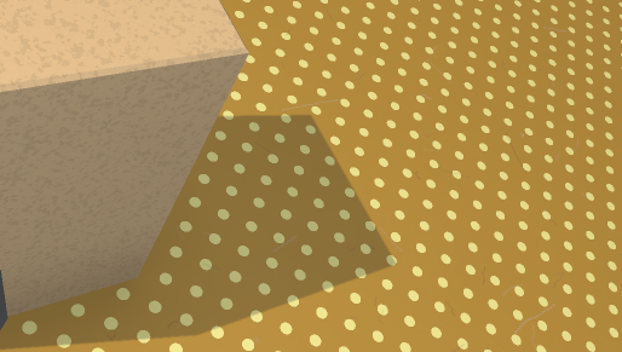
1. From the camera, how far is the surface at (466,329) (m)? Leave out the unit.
0.258
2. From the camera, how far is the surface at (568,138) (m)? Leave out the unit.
0.333
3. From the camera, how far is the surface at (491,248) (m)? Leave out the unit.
0.282
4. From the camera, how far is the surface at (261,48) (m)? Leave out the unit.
0.291
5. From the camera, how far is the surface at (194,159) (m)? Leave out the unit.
0.173
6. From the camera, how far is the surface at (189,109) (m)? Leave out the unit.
0.153
